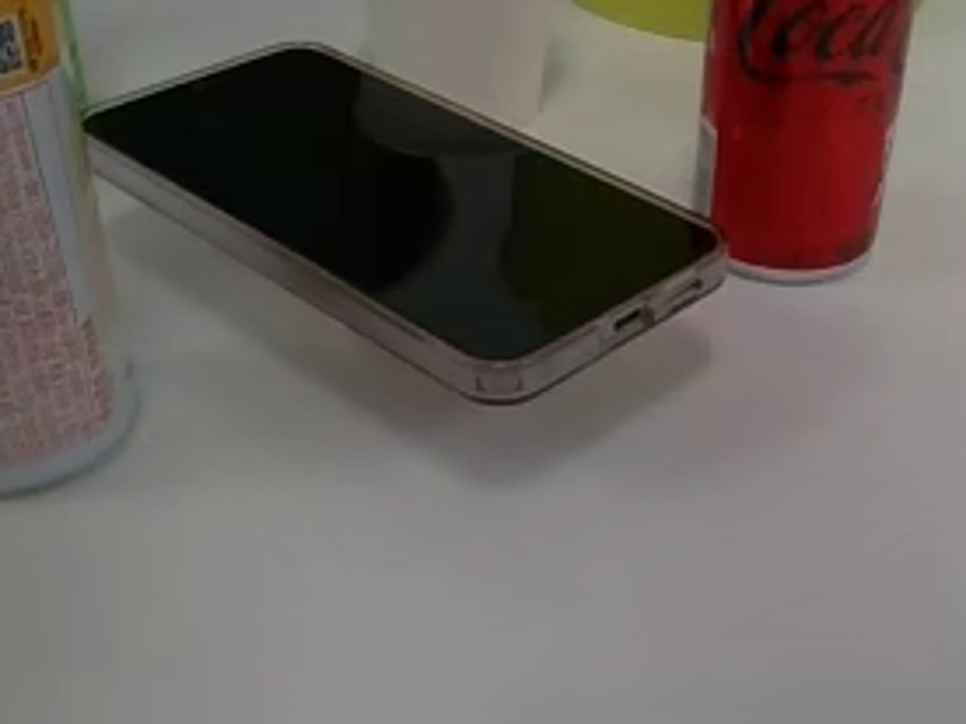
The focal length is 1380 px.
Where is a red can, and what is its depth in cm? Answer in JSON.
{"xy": [817, 57], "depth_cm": 33.3}
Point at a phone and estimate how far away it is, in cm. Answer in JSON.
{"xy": [393, 211], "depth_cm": 31.8}
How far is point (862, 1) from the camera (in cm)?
32.5
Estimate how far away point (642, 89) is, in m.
0.479
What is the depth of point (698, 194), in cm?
38.0
